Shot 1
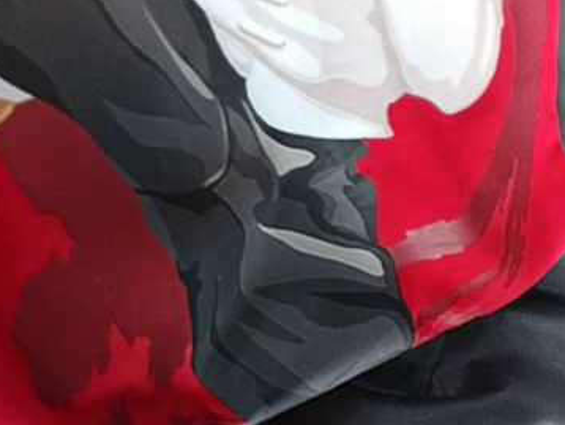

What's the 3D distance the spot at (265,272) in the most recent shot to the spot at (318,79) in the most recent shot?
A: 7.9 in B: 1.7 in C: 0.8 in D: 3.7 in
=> B: 1.7 in
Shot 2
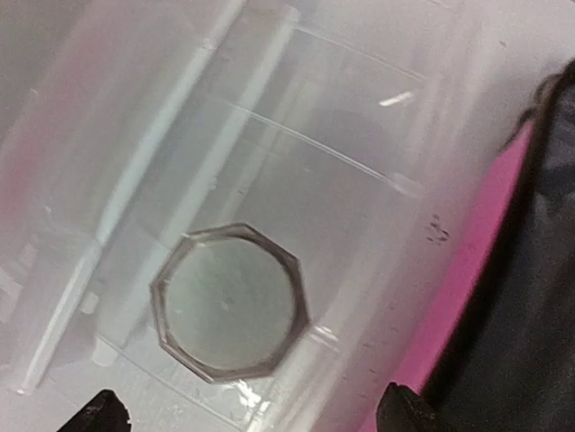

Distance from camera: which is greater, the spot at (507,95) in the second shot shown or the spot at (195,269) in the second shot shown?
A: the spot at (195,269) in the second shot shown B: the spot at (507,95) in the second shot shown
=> B: the spot at (507,95) in the second shot shown
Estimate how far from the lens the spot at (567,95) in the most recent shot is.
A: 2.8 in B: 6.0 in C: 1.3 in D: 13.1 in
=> B: 6.0 in
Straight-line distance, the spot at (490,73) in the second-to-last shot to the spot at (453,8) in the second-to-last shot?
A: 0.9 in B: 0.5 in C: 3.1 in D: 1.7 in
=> A: 0.9 in
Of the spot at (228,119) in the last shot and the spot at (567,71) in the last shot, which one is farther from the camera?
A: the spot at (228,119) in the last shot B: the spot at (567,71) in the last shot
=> A: the spot at (228,119) in the last shot
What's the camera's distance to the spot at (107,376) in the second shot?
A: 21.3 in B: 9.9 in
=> B: 9.9 in
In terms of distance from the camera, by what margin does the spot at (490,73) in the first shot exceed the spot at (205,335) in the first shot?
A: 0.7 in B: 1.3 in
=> B: 1.3 in
